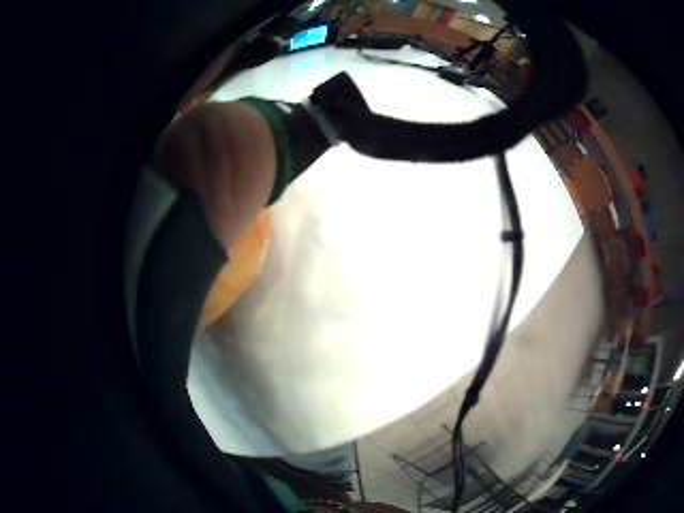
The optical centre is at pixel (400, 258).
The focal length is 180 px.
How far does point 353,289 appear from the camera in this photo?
0.072 m

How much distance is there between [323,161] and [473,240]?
0.091m

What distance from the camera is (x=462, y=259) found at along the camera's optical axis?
0.080 meters

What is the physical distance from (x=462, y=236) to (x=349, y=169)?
67 mm

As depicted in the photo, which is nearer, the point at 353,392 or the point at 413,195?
the point at 353,392

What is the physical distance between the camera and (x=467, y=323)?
74 millimetres

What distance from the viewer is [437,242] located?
3.16 inches

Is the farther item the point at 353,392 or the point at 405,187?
the point at 405,187

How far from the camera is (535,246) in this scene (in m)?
0.093

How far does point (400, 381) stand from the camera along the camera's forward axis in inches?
2.56

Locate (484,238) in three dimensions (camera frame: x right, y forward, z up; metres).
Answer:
(0.043, 0.085, 0.011)

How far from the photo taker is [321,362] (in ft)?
0.202

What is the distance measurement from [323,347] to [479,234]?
9.2cm

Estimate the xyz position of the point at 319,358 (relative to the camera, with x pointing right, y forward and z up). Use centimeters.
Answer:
(-3.5, 6.2, -4.3)

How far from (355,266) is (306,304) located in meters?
0.028

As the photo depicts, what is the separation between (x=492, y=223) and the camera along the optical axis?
0.088 m

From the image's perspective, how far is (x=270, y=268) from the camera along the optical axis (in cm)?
6.9

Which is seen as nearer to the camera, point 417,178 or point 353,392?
point 353,392

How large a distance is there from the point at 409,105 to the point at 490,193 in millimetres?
99

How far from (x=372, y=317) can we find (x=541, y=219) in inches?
5.21

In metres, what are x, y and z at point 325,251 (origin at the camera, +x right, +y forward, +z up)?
(-0.033, 0.072, 0.003)
